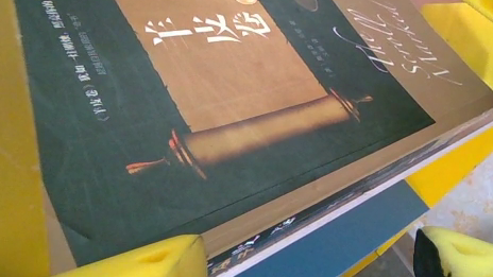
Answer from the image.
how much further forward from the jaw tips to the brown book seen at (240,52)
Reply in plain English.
The fingertips would draw even with the brown book seen at (240,52) after a forward move of 7.5 centimeters.
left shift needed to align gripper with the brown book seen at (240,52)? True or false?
True.
